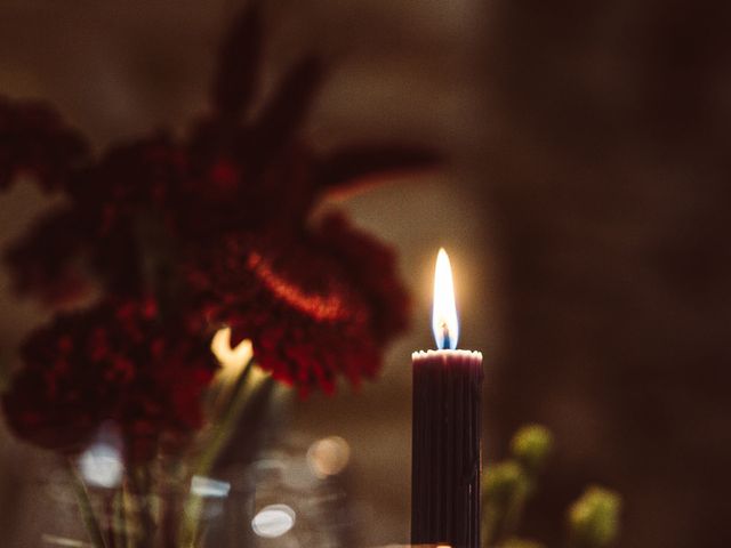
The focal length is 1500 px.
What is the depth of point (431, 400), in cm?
41.6
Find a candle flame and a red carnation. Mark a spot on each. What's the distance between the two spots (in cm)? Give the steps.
Candle flame: pixel (444, 305), depth ≈ 45.5 cm
Red carnation: pixel (305, 300), depth ≈ 50.1 cm
Gap across the image ≈ 4.4 cm
Depth gap = 50.1 - 45.5 = 4.6 cm
Total distance = sqrt(gap across the image^2 + depth gap^2) = sqrt(4.4^2 + 4.6^2) = 6.4 cm
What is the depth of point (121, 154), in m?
0.52
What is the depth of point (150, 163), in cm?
51.5
